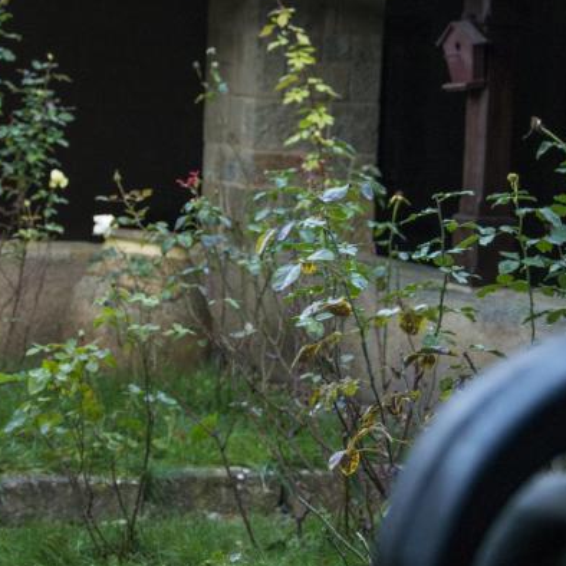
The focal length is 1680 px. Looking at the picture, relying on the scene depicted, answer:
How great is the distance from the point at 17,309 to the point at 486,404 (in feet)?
25.9

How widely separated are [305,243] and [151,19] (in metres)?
8.35

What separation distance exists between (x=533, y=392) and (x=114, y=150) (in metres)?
11.4

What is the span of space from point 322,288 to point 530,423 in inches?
133

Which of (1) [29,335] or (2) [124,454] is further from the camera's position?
(1) [29,335]

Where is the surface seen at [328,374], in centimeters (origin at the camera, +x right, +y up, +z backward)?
(14, -28, -516)

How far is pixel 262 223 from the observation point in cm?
509

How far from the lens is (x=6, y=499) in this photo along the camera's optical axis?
6.35 m

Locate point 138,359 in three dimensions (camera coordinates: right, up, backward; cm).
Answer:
(-71, -38, -822)

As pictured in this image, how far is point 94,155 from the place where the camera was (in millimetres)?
12040

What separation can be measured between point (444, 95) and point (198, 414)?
5.66 meters

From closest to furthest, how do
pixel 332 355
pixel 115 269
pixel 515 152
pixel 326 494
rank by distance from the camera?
pixel 332 355, pixel 326 494, pixel 115 269, pixel 515 152

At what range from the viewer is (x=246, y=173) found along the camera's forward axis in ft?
29.2

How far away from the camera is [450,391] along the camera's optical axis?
13.3 feet

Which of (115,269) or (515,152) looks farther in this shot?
(515,152)

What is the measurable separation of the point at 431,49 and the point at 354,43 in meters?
3.28

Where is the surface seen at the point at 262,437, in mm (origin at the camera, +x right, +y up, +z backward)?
(-82, -604, -6562)

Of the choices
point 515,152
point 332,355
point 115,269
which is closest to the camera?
point 332,355

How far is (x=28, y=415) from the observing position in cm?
529

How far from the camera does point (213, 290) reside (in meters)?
9.23

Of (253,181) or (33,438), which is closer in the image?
(33,438)

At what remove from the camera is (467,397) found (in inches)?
35.9

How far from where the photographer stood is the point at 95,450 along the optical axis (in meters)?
6.28
